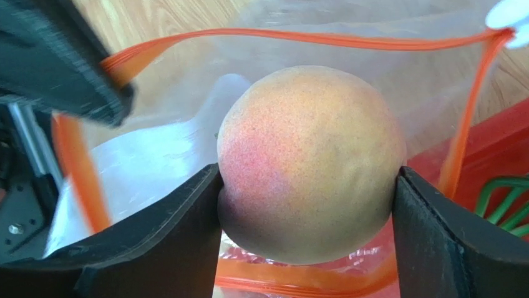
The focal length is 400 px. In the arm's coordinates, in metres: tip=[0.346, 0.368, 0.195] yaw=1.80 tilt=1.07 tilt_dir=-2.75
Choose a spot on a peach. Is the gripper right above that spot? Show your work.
Peach: at (309, 155)
Spot straight below the gripper: (303, 176)
Offset right in the image ~ 0.012 m
Offset up in the image ~ 0.004 m
Image right, in the arm's axes = (cos(yaw), sin(yaw)) = (cos(1.80), sin(1.80)) = (-0.227, 0.974)
Image up, in the arm's axes = (-sin(yaw), cos(yaw)) = (-0.974, -0.227)
Move = offset right * image right + offset up * image up = 0.012 * (-0.227, 0.974) + 0.004 * (-0.974, -0.227) = (-0.007, 0.011) m
Target = tip + move = (0.346, 0.368) + (-0.007, 0.011) = (0.339, 0.379) m
Length of the move = sqrt((-0.007)**2 + 0.011**2) = 0.013 m
Lined up (within 0.02 m)? 0.013 < 0.02, so yes
